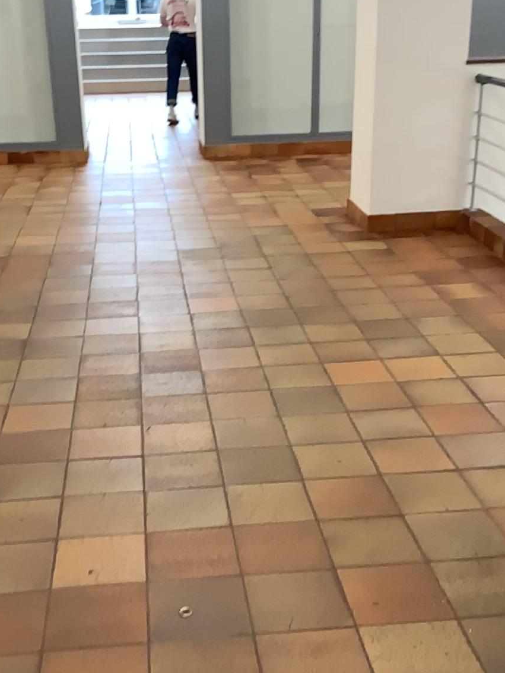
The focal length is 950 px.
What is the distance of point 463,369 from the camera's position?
3858 mm

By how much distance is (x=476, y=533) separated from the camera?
270 centimetres

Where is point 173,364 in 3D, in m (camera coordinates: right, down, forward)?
(-0.33, 0.12, 3.94)

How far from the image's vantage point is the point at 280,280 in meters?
5.00

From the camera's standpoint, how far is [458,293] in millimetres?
4764

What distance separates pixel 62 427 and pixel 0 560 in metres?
0.86

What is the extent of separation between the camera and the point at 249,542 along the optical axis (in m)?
2.66

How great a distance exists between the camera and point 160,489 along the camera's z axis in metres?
2.95

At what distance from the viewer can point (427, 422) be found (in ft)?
11.1

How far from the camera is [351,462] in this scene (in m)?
3.12

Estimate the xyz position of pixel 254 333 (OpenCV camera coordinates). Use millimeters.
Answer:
(6, -13, 4287)

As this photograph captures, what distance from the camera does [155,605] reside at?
2.39 metres

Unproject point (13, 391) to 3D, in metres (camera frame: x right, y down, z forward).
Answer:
(-0.94, 0.22, 3.70)
